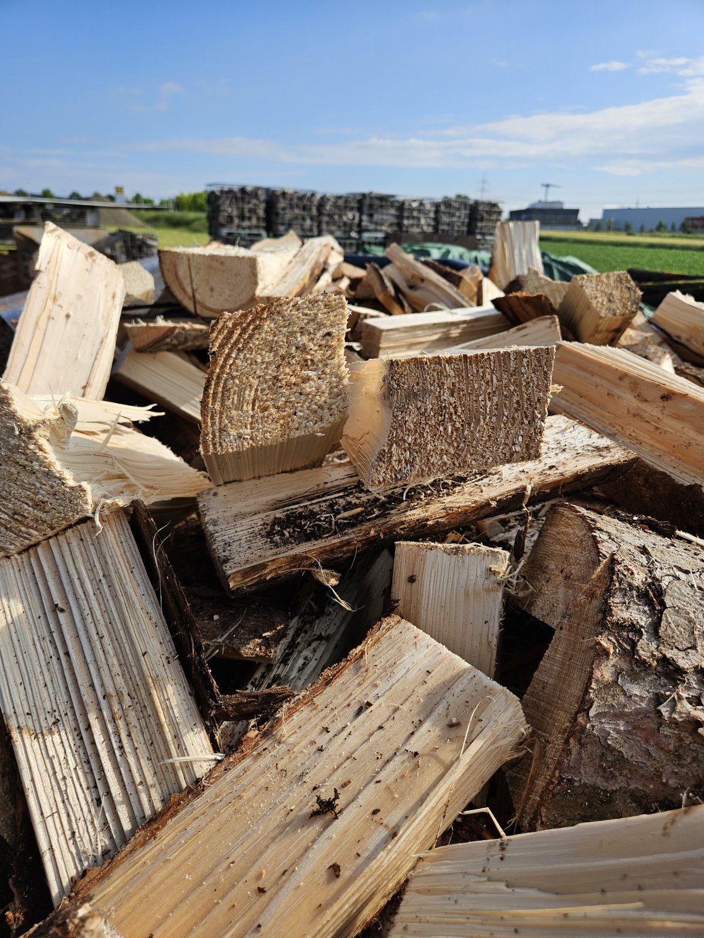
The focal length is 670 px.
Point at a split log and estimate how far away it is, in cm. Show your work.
Pixel: (367, 519)
Edge pixels: (209, 541), (630, 455)
Span in the image = sqrt((630 - 209)^2 + (541 - 455)^2) = 430 px
Real span: about 27.1 cm
Depth = focal length * real span / span in the image = 670 * 27.1 / 430 = 42.2 cm
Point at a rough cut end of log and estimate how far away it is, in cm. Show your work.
Pixel: (447, 413)
Edge pixels: (342, 439), (548, 390)
Span in the image = sqrt((548 - 342)^2 + (439 - 390)^2) = 212 px
Real span: about 12.4 cm
Depth = focal length * real span / span in the image = 670 * 12.4 / 212 = 39.2 cm
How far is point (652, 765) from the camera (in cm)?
31.2
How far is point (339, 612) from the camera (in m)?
0.436
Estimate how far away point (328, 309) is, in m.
0.379
